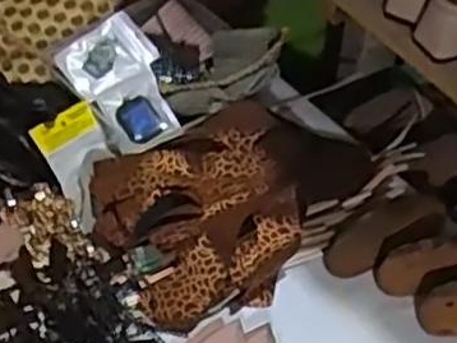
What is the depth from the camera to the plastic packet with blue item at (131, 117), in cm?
85.9
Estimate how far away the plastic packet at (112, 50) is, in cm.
89.5
